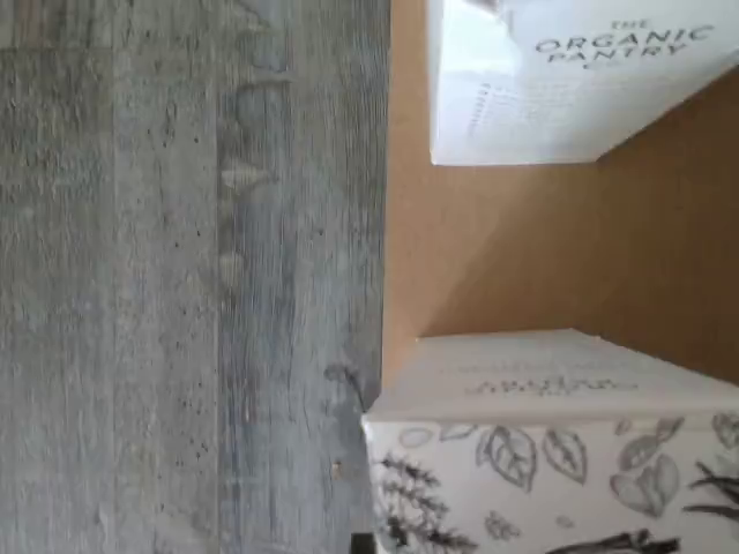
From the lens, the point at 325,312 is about 0.366 meters away.
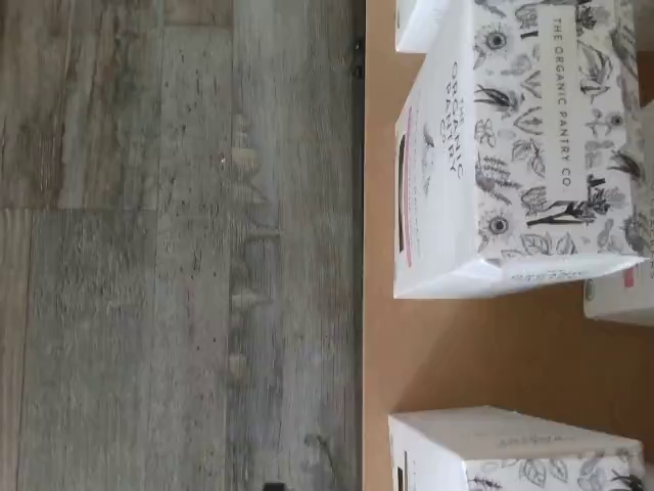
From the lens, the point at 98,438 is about 0.441 meters away.
